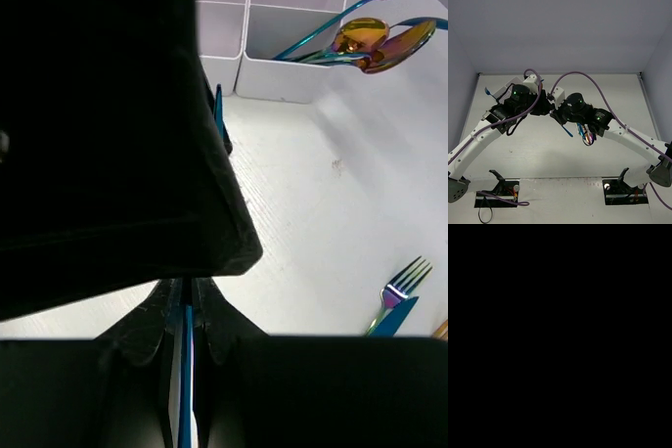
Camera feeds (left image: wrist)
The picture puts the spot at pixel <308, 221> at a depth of 425 millimetres.
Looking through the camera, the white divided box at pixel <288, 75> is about 407 millimetres away.
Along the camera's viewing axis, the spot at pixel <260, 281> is 404 millimetres out.
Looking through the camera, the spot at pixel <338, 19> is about 384 millimetres away.
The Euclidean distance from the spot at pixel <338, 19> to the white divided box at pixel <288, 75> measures 67 millimetres.
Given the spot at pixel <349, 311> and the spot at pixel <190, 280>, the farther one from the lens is the spot at pixel <349, 311>.
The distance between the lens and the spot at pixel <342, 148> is 450 millimetres.
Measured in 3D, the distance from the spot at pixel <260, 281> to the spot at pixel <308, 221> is 84 millimetres.
